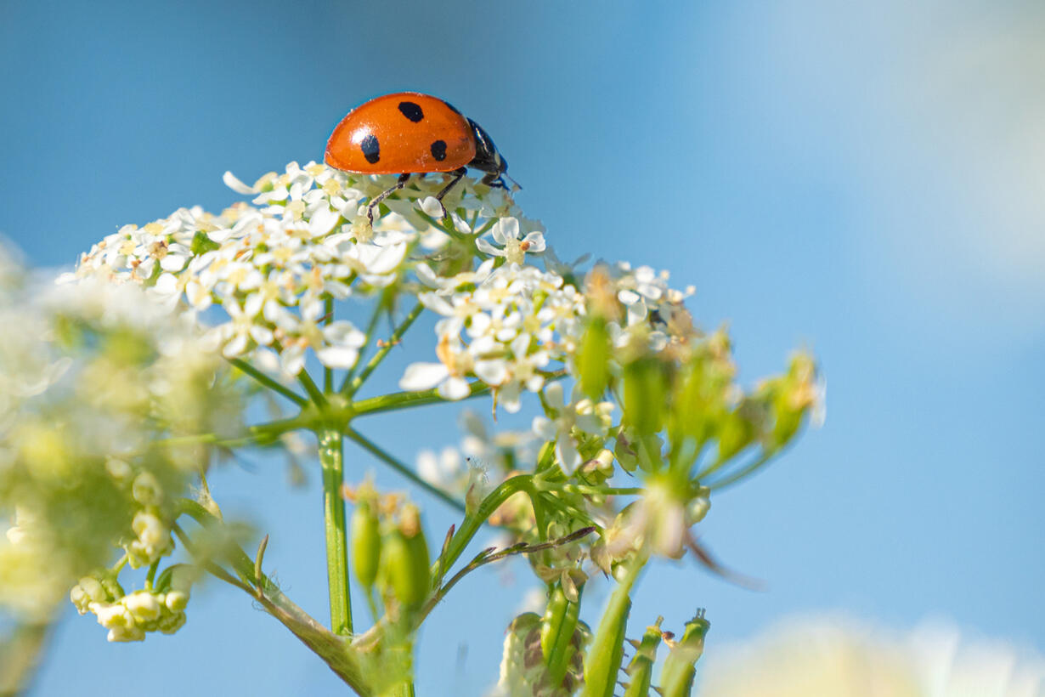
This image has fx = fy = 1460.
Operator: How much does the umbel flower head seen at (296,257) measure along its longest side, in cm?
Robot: 1.7 centimeters
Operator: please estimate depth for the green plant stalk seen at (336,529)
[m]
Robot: 0.050 meters
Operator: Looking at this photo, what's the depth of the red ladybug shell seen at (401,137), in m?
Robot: 0.062 meters
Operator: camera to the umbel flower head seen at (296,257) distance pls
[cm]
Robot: 5.0 centimeters
